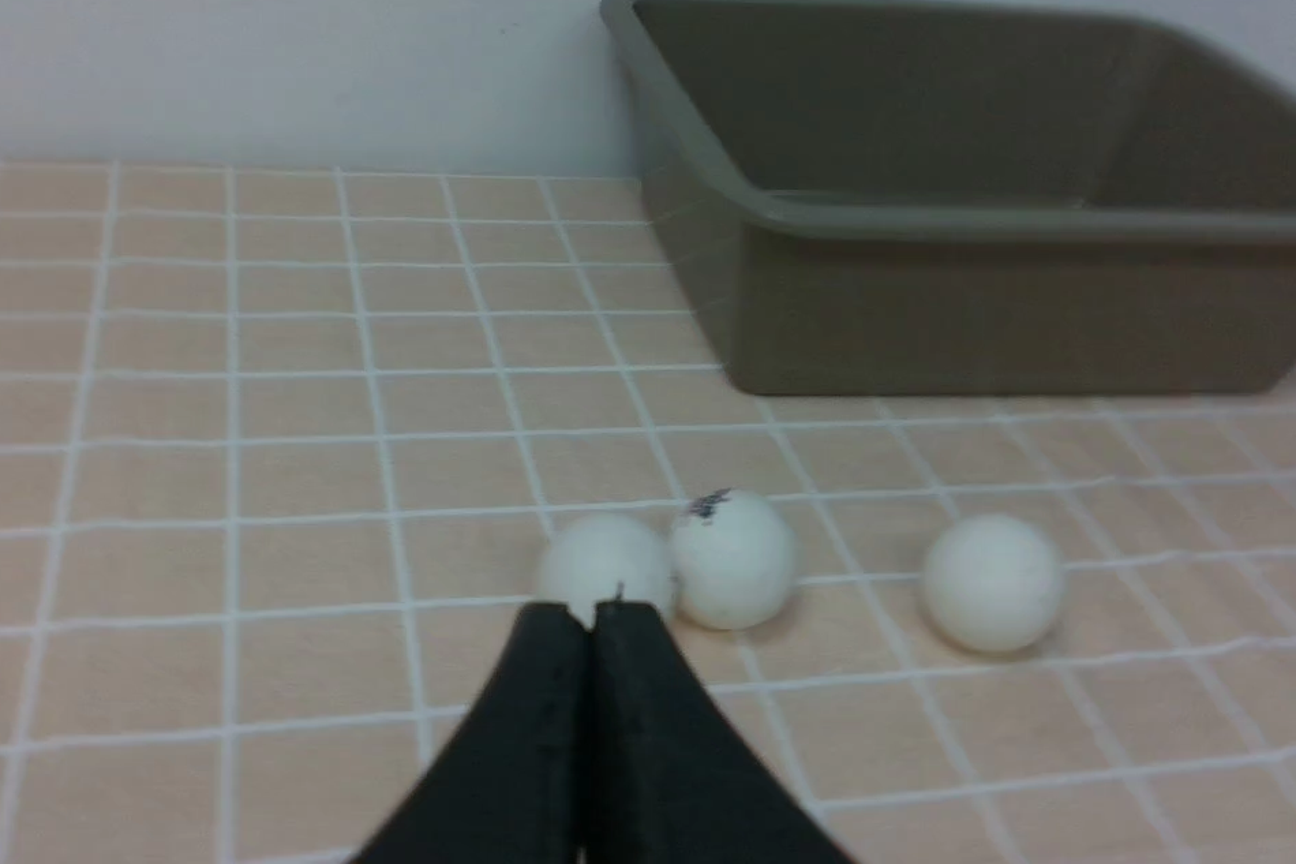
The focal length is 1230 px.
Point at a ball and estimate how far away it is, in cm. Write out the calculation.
Location: (991, 568)
Endpoints: (926, 562), (1060, 606)
Size in the image = sqrt((1060 - 926)^2 + (606 - 562)^2) = 141 px
Physical size ≈ 4.0 cm
Depth = focal length * physical size / size in the image = 1230 * 4.0 / 141 = 34.9 cm
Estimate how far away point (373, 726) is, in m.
0.313
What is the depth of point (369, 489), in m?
0.387
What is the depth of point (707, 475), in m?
0.418
